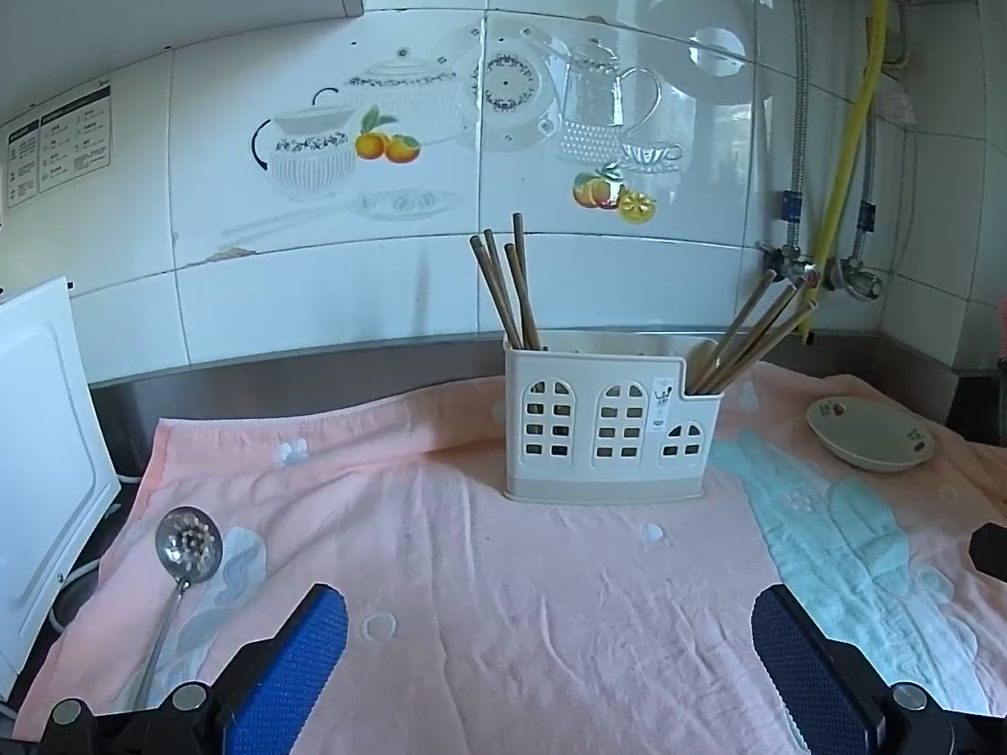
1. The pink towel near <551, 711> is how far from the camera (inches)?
Approx. 10.6 inches
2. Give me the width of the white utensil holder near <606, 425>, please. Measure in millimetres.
Approx. 187 millimetres
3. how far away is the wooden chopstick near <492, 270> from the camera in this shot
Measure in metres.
Approx. 0.345 metres
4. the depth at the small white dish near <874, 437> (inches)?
Approx. 22.9 inches
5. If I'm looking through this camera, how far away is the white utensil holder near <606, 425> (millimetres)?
Approx. 427 millimetres
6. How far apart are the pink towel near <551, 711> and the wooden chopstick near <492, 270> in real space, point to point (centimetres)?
Approx. 29.4 centimetres
